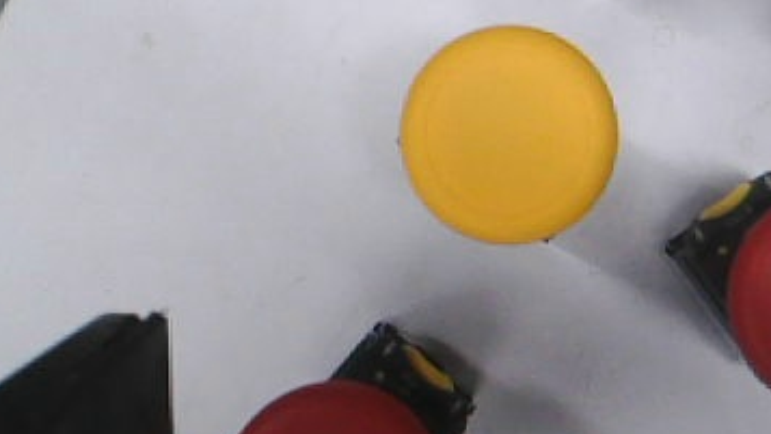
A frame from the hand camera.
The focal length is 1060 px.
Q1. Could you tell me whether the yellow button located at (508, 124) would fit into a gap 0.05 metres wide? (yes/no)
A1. Yes

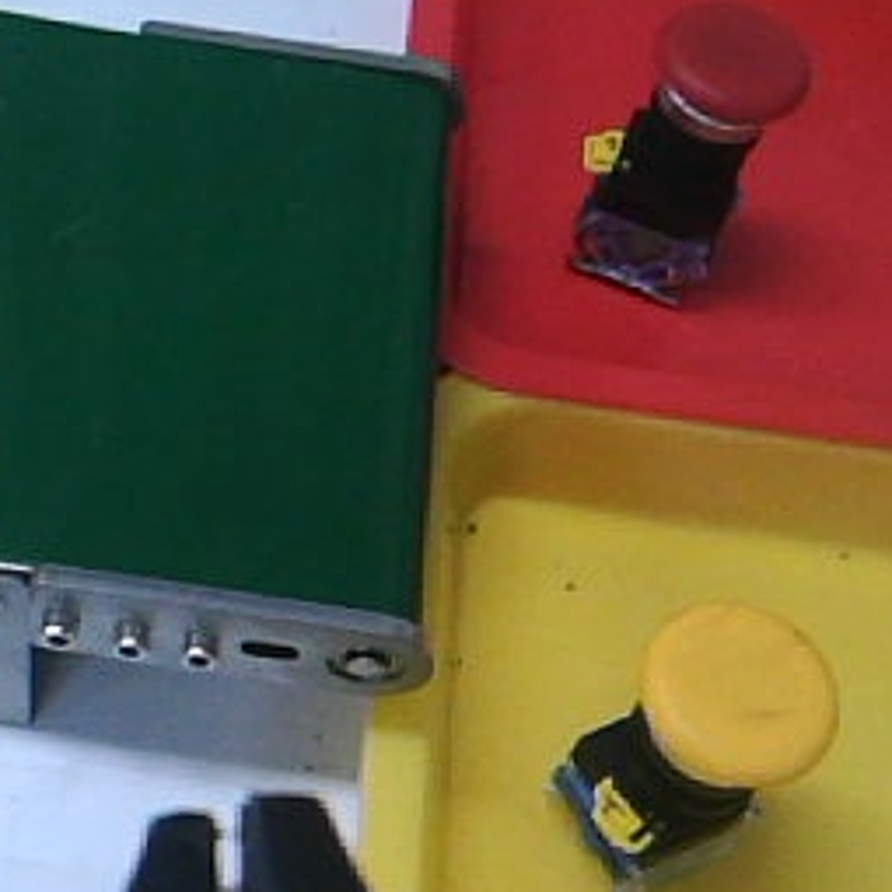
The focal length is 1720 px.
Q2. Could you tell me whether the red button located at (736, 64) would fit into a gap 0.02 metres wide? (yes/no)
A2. No

